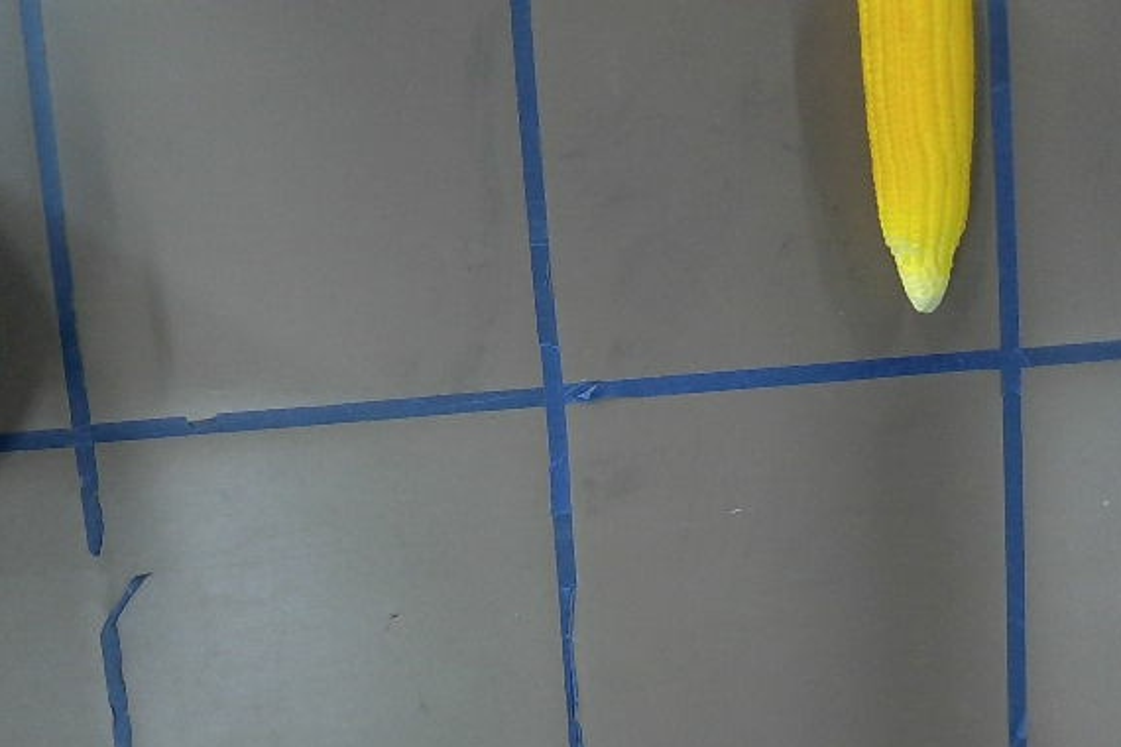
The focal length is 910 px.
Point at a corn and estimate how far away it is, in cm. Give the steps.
Location: (913, 40)
Endpoints: (872, 156), (970, 156)
Size in the image = 970 - 872 = 98 px
True size: about 4.4 cm
Distance from the camera = focal length * true size / size in the image = 910 * 4.4 / 98 = 40.9 cm
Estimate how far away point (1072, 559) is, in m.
0.485
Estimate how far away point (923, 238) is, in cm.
42.9
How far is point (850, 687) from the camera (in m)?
0.493
